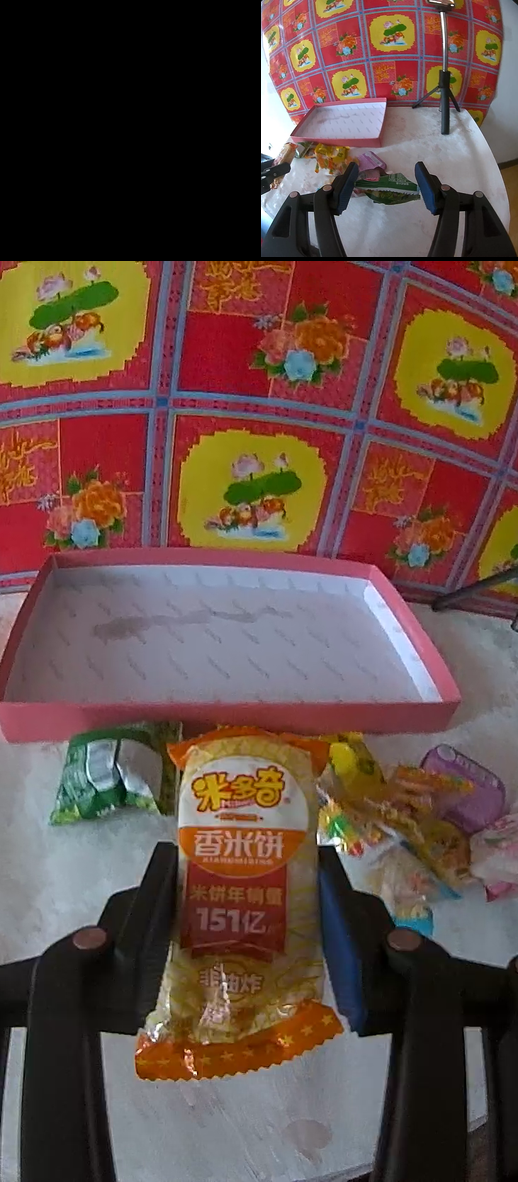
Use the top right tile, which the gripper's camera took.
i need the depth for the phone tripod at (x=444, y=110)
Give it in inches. 10.7 inches
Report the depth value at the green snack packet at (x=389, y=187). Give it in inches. 4.0 inches
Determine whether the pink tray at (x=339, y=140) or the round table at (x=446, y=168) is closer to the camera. the round table
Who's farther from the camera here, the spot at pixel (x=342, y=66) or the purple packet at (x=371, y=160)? the spot at pixel (x=342, y=66)
